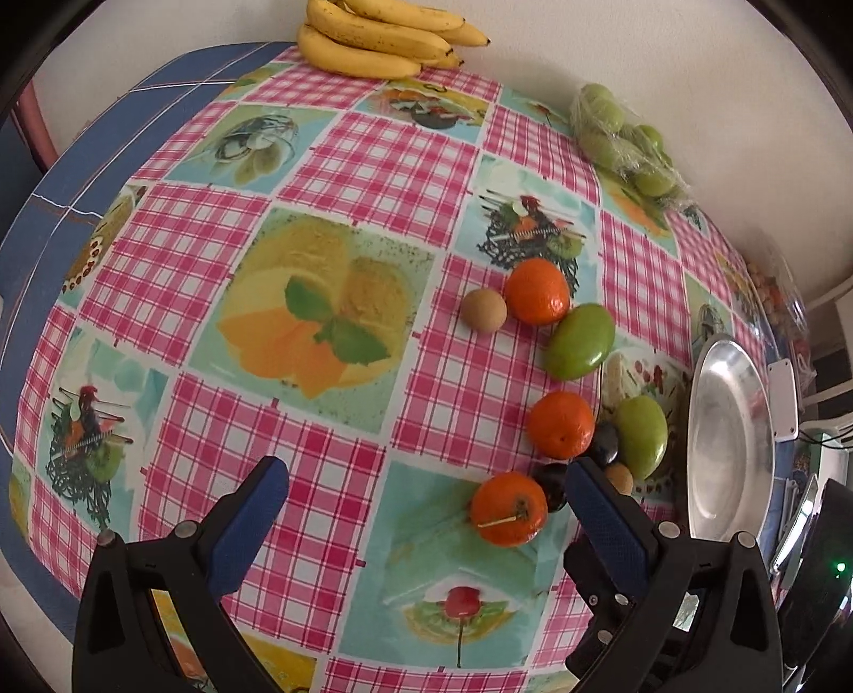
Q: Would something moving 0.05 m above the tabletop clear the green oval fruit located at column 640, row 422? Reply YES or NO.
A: YES
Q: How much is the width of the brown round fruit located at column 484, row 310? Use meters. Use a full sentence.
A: The span of the brown round fruit located at column 484, row 310 from edge to edge is 0.025 m.
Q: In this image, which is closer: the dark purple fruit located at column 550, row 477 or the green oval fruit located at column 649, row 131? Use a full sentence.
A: The dark purple fruit located at column 550, row 477 and the green oval fruit located at column 649, row 131 differ in depth, and the closer of them is the dark purple fruit.
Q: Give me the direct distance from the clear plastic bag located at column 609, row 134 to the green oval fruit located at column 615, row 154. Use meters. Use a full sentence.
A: Between the clear plastic bag located at column 609, row 134 and the green oval fruit located at column 615, row 154, the distance is 0.026 m.
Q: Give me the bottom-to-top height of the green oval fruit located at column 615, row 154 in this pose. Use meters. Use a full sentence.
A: In this pose, the height of the green oval fruit located at column 615, row 154 is 0.051 m.
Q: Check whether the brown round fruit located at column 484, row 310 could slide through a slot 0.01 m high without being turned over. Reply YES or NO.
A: NO
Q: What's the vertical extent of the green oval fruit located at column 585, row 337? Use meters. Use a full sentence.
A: The green oval fruit located at column 585, row 337 stands 0.031 m high.
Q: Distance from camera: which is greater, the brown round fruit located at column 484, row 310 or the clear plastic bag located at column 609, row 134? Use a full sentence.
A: Between the brown round fruit located at column 484, row 310 and the clear plastic bag located at column 609, row 134, the object deeper in the scene is the clear plastic bag.
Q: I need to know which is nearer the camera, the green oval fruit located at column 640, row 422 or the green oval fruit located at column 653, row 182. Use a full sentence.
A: Looking at the green oval fruit located at column 640, row 422 and the green oval fruit located at column 653, row 182, the camera sits closer to the green oval fruit located at column 640, row 422.
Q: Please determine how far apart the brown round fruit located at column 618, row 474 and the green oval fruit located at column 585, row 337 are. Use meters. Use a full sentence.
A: The distance of the brown round fruit located at column 618, row 474 from the green oval fruit located at column 585, row 337 is about 0.084 m.
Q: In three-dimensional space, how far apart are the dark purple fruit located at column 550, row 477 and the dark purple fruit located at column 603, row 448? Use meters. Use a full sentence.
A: The Euclidean distance from the dark purple fruit located at column 550, row 477 to the dark purple fruit located at column 603, row 448 measures 0.042 m.
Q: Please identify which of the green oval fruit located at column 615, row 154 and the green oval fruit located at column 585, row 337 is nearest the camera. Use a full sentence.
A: Of the green oval fruit located at column 615, row 154 and the green oval fruit located at column 585, row 337, the shallower in depth is the green oval fruit located at column 585, row 337.
